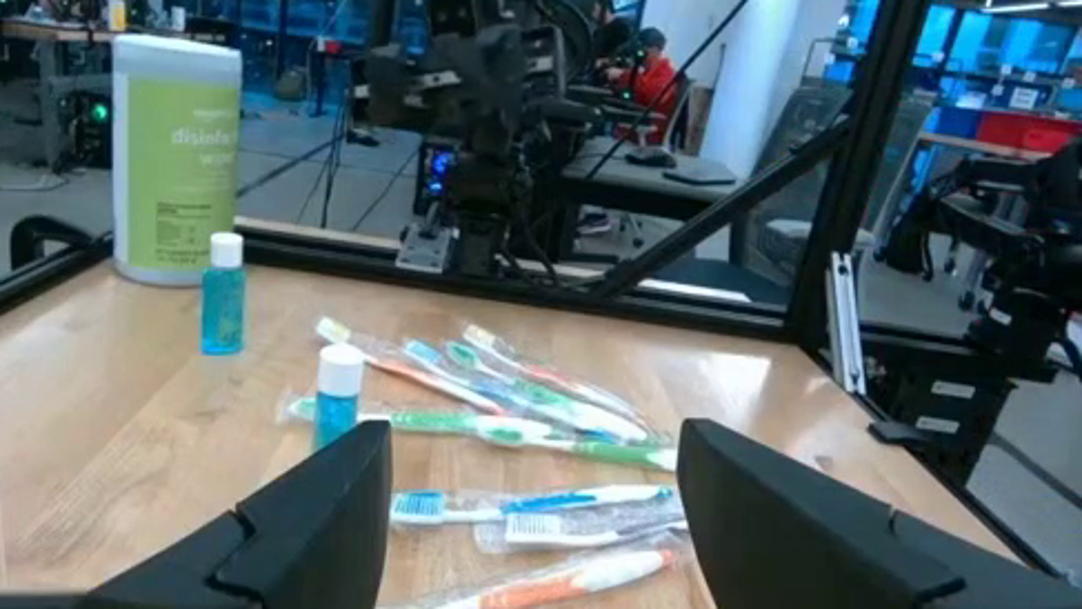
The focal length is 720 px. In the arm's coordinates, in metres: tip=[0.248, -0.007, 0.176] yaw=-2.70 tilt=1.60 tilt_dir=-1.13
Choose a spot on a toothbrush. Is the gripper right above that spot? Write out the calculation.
Toothbrush: at (620, 567)
Spot straight below the gripper: below the image
Offset right in the image ≈ 0.095 m
Offset up in the image ≈ 0.215 m
Image right, in the arm's axes = (cos(yaw), sin(yaw)) = (cos(-2.70), sin(-2.70)) = (-0.904, -0.427)
Image up, in the arm's axes = (-sin(yaw), cos(yaw)) = (0.427, -0.904)
Move = offset right × image right + offset up × image up = 0.095 × (-0.904, -0.427) + 0.215 × (0.427, -0.904) = (0.006, -0.235) m
Target = tip + move = (0.248, -0.007) + (0.006, -0.235) = (0.254, -0.242) m
Distance to move = √(0.006² + (-0.235)²) = 0.235 m
Lined up (within 0.02 m)? 0.235 ≥ 0.02, so no
